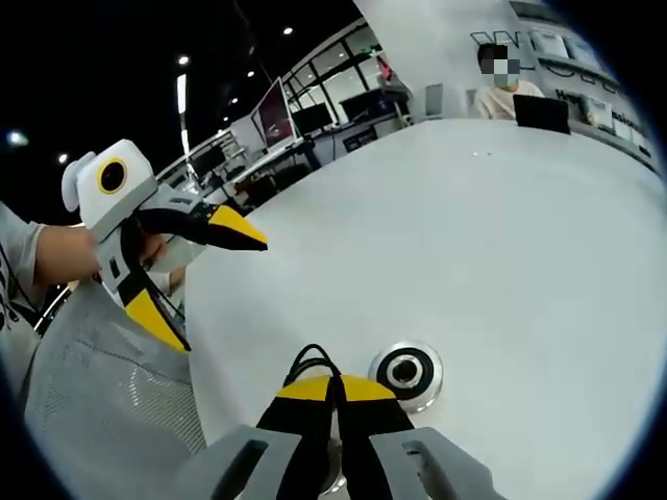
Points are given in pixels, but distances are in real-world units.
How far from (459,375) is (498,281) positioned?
84 millimetres

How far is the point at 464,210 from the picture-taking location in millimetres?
224

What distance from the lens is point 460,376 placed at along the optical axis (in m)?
0.106

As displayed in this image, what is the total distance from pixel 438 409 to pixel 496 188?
0.288 metres

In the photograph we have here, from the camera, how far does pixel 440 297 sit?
0.156m

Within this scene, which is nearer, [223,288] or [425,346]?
[425,346]

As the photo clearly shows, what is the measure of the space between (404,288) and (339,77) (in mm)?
3913

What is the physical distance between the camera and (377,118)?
5.885 ft

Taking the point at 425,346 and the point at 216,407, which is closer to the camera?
the point at 425,346

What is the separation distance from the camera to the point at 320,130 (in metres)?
2.231

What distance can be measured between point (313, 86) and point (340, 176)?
3928 mm

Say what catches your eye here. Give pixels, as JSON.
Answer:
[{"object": "thin rubber ring", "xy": [311, 360]}]

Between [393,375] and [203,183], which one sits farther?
[203,183]

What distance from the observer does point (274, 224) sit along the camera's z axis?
420mm

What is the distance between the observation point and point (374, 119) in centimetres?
178.0

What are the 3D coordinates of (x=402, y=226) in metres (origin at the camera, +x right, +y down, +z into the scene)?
(0.079, -0.047, 0.246)

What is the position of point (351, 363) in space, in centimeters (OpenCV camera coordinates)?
(1.2, 6.8, 14.4)

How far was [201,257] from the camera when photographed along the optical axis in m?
0.482
